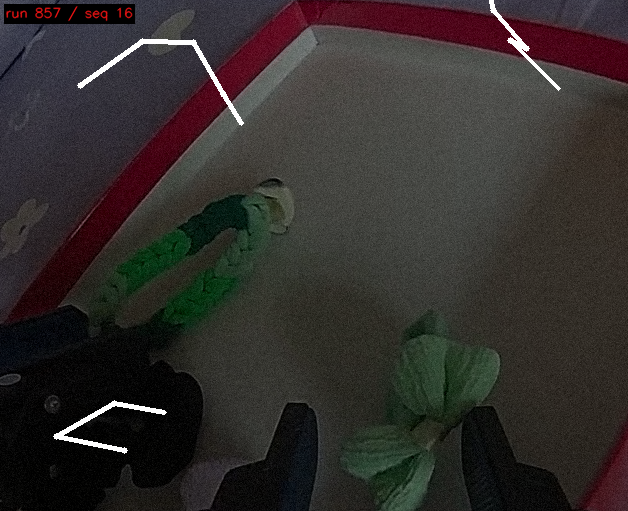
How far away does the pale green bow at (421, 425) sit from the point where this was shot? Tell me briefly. About 0.132 meters from the camera.
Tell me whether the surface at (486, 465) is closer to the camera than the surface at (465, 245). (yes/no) Yes.
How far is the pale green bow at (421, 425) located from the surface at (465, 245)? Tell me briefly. It's about 0.065 meters.
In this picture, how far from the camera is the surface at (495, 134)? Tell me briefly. Estimated at 0.193 meters.
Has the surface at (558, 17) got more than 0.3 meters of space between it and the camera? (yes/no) No.
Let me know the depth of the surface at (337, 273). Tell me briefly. I'd say 0.190 meters.
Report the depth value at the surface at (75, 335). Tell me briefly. 0.190 meters or so.
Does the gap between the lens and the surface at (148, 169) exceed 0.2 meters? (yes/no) Yes.
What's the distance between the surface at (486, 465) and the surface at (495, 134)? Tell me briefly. That's roughly 0.134 meters.
